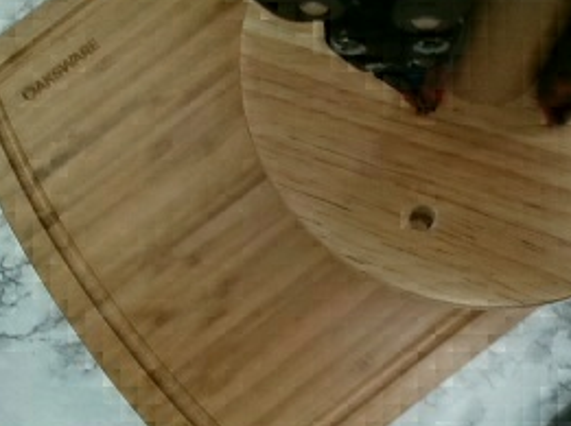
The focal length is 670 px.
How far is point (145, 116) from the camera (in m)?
0.355
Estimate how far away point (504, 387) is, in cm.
33.3
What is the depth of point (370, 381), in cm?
32.4
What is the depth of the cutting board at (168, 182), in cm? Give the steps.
Real size ≈ 29.2 cm
Edge pixels: (22, 22), (387, 422)
Size in pixels = √((387 - 22)² + (422 - 22)²) = 542 px
Distance = focal length × real size / size in pixels = 670 × 29.2 / 542 = 36.1 cm
